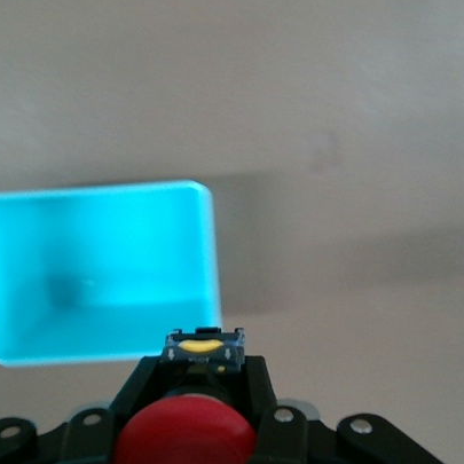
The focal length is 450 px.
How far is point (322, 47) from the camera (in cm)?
30.7
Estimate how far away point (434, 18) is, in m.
0.30
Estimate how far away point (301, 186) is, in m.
0.33
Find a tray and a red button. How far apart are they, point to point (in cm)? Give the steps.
Tray: pixel (89, 273), depth: about 33.7 cm
Red button: pixel (183, 438), depth: about 10.5 cm
Gap across the image: about 9.6 cm
Depth gap = 33.7 - 10.5 = 23.2 cm
Total distance = sqrt(gap across the image^2 + depth gap^2) = sqrt(9.6^2 + 23.2^2) = 25.1 cm
